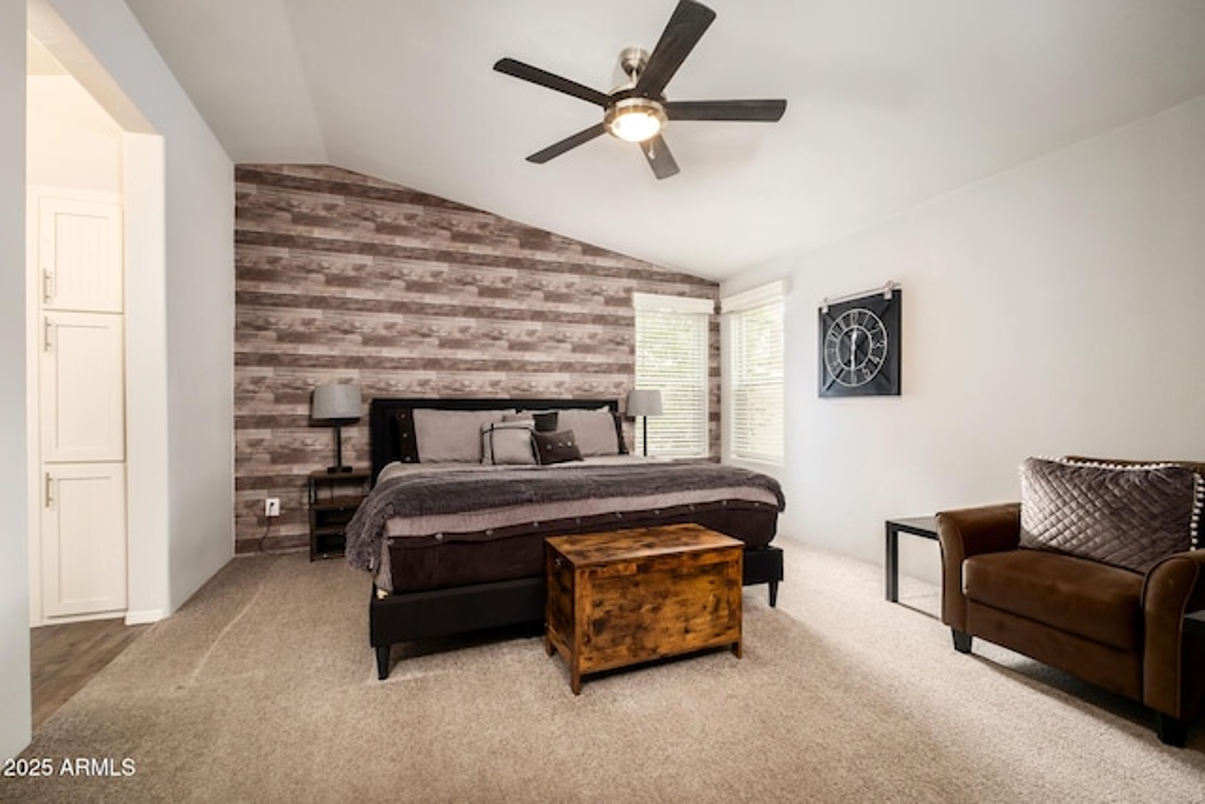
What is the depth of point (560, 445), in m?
4.031
